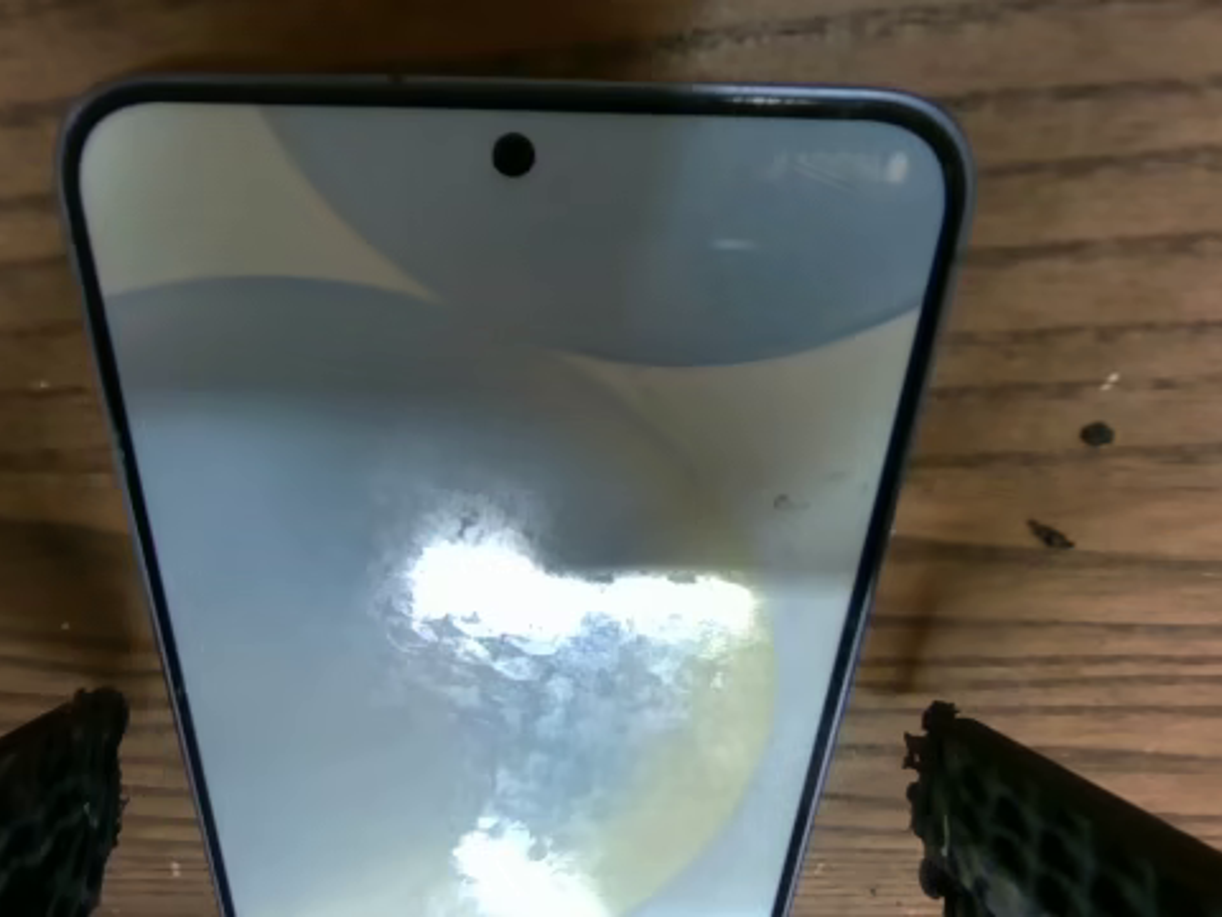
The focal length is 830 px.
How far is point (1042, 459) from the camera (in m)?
0.088
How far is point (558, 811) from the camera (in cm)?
10.0
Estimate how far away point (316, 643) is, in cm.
8.9
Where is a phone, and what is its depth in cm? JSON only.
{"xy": [515, 319], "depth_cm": 7.3}
